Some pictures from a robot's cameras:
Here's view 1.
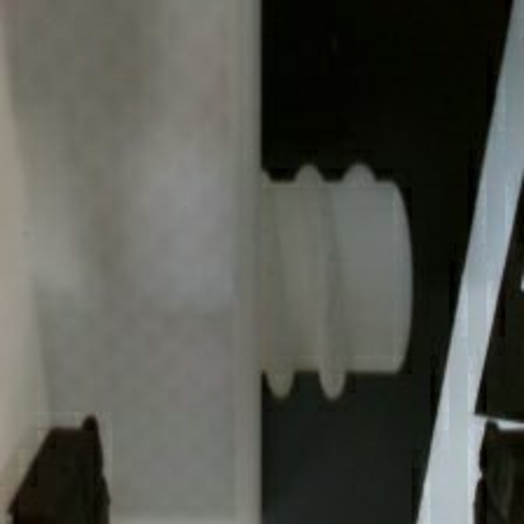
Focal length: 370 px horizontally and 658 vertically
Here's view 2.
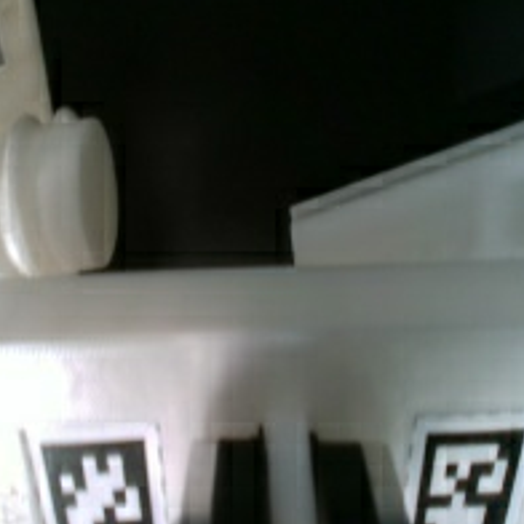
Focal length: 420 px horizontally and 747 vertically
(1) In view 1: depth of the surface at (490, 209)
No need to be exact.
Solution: Approximately 102 mm.
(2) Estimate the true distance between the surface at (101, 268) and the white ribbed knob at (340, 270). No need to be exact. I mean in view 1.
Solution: Approximately 68 mm.
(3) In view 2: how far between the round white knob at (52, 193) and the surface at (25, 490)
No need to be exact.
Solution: Approximately 33 mm.
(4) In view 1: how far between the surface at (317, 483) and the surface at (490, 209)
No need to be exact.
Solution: Approximately 69 mm.
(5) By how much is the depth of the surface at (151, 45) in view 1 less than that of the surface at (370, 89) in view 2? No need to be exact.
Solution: 26 mm.
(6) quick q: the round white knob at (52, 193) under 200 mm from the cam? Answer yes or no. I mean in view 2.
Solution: Yes.
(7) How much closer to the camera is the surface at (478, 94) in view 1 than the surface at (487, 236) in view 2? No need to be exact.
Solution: 23 mm.
